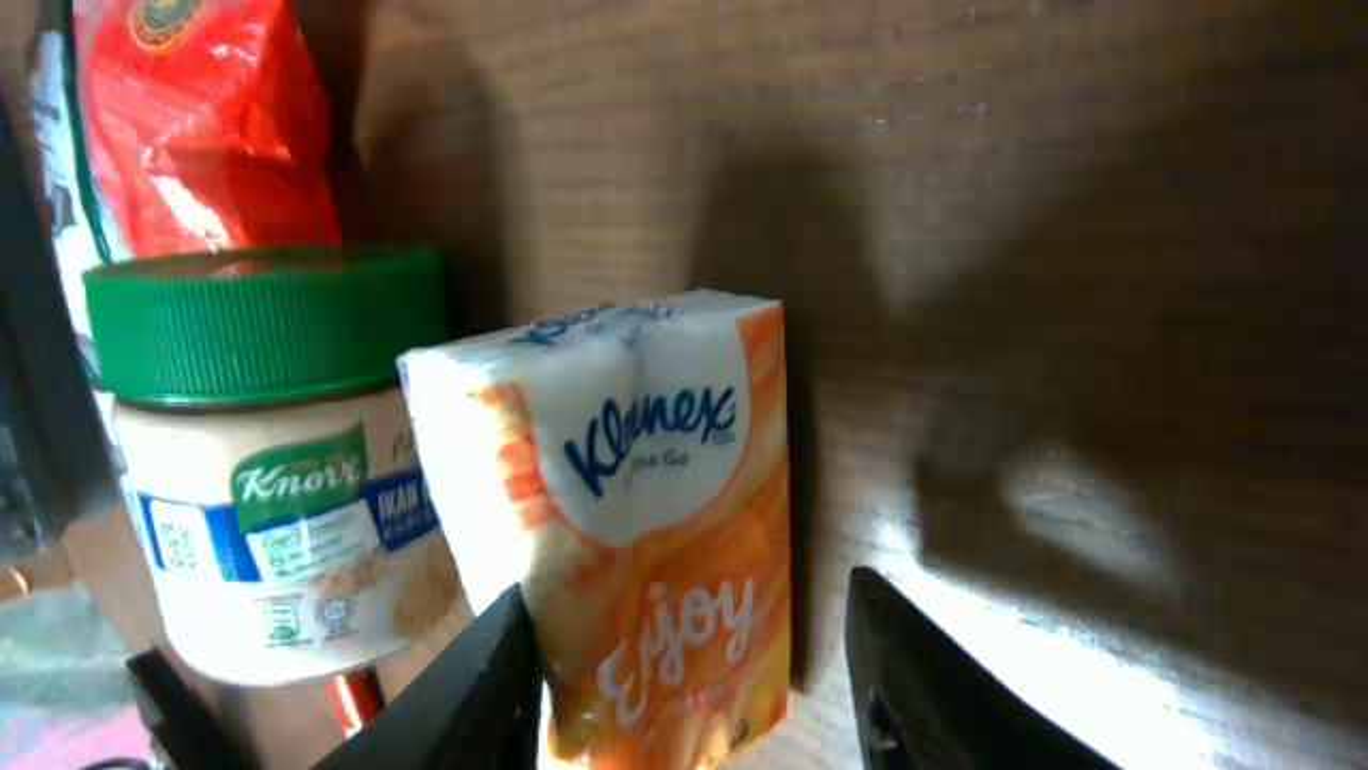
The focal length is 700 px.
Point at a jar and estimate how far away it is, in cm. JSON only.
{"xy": [287, 531], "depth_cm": 12.7}
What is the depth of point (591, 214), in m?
0.13
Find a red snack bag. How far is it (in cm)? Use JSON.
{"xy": [206, 99], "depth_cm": 15.0}
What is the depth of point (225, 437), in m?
0.12
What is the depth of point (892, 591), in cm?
8.3
